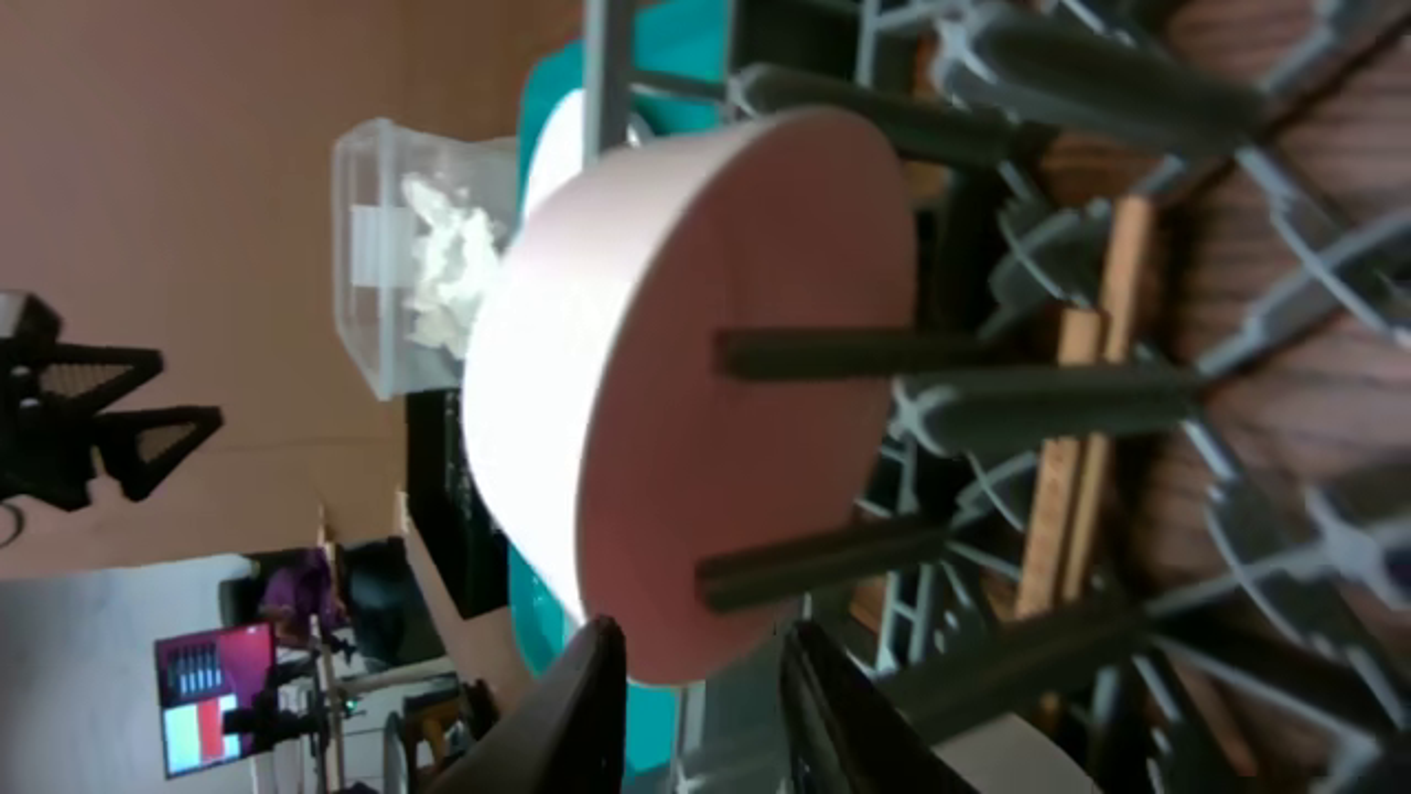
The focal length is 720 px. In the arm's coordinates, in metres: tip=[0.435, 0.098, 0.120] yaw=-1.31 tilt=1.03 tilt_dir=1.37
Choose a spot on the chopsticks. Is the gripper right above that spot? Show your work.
Chopsticks: pixel (1054, 503)
Going straight down, the gripper lands at: (1143, 538)
Error right in the picture: about -0.008 m
Error up in the picture: about 0.009 m
Picture right, in the arm's axes = (cos(yaw), sin(yaw)) = (cos(-1.31), sin(-1.31)) = (0.258, -0.966)
Picture up, in the arm's axes = (-sin(yaw), cos(yaw)) = (0.966, 0.258)
Move = error right * picture right + error up * picture up = -0.008 * (0.258, -0.966) + 0.009 * (0.966, 0.258) = (0.007, 0.010) m
Target = tip + move = (0.435, 0.098) + (0.007, 0.010) = (0.442, 0.108) m
Length of the move = sqrt(0.007^2 + 0.010^2) = 0.012 m
Lined up (within 0.02 m)? 0.012 < 0.02, so yes
